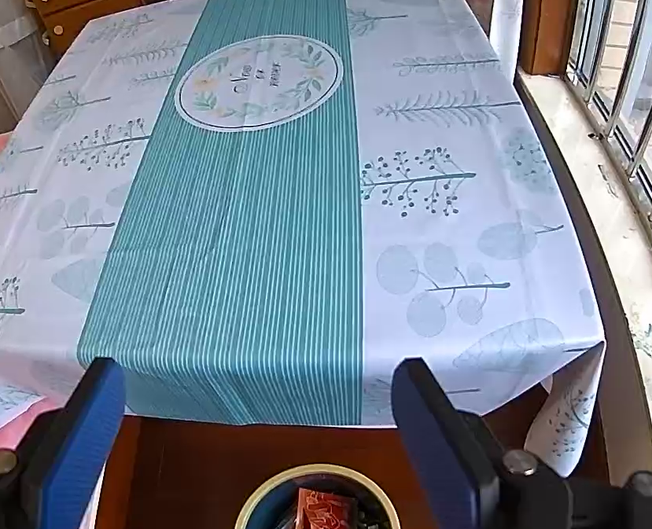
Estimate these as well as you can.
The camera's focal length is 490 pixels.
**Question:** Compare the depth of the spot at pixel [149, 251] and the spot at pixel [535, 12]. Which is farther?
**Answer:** spot at pixel [535, 12]

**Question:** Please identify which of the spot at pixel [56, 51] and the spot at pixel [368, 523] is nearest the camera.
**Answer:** spot at pixel [368, 523]

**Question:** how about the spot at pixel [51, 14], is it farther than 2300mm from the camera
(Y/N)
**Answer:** N

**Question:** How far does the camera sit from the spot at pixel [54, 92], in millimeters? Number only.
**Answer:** 591

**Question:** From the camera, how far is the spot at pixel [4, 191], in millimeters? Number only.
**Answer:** 476

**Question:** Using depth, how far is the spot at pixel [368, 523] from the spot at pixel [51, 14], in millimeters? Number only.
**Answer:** 1492

